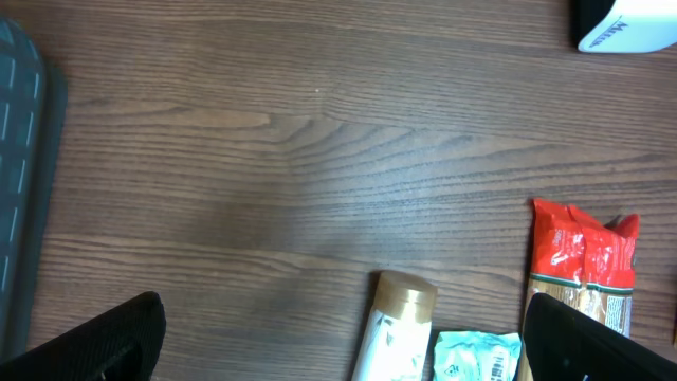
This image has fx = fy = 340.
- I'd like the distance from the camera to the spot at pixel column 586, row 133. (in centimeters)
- The camera is 32.1 cm from the spot at pixel column 586, row 133.
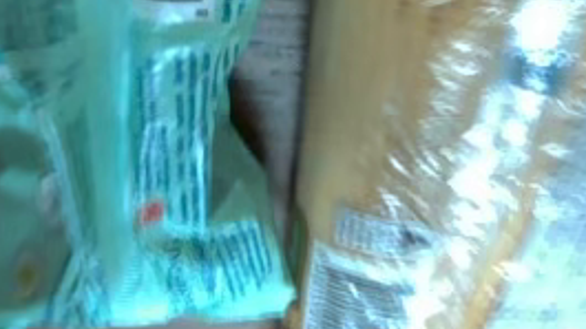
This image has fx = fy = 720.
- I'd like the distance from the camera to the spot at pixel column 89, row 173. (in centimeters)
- The camera is 13.4 cm from the spot at pixel column 89, row 173.
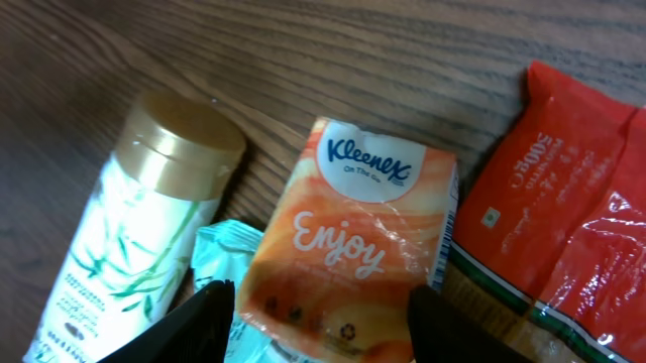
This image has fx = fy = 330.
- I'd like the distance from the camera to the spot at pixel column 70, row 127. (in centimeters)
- The camera is 21.5 cm from the spot at pixel column 70, row 127.
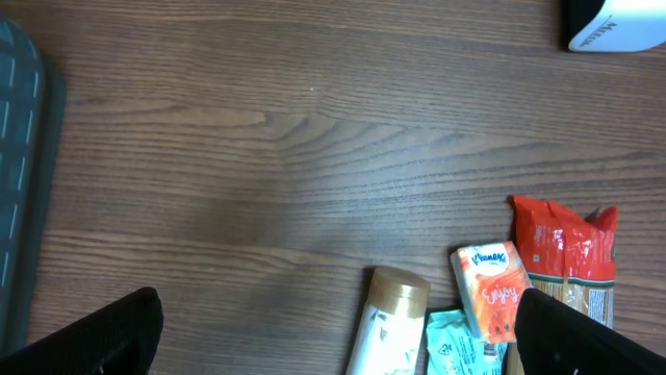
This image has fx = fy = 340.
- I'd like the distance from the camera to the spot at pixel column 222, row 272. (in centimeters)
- The camera is 30.3 cm from the spot at pixel column 222, row 272.
